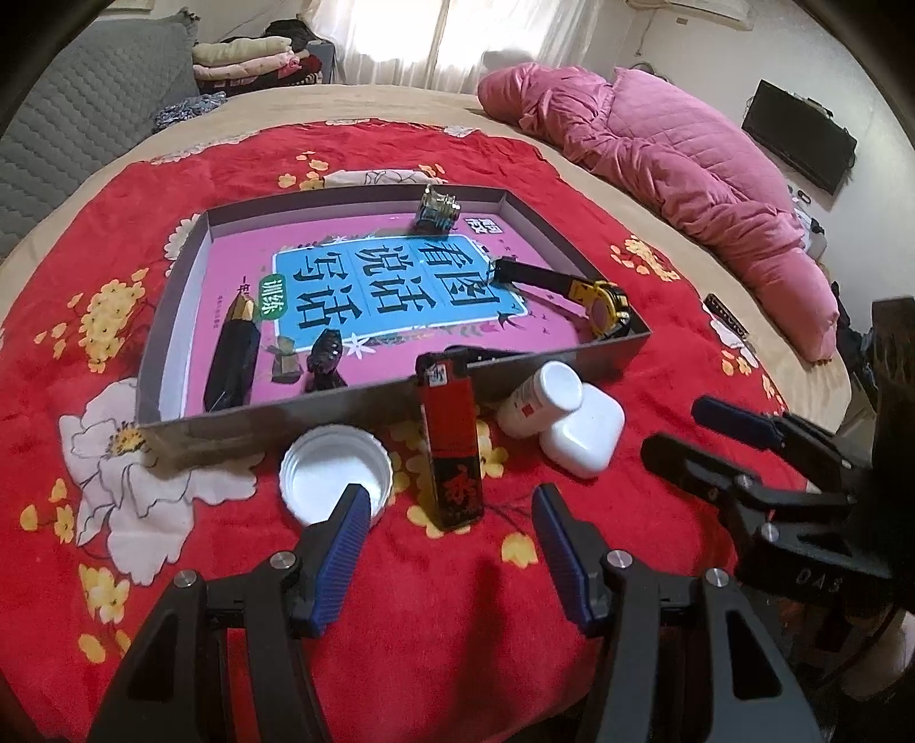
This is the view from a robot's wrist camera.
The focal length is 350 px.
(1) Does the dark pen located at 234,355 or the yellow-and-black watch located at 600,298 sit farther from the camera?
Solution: The yellow-and-black watch
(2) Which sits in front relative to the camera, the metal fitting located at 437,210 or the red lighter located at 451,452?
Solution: The red lighter
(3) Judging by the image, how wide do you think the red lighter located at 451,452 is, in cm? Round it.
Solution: Roughly 2 centimeters
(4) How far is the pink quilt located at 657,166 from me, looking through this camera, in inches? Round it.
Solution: Roughly 21 inches
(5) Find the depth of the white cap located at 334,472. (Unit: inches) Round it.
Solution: Roughly 6 inches
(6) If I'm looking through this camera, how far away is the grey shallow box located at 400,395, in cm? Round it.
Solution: Roughly 16 centimeters
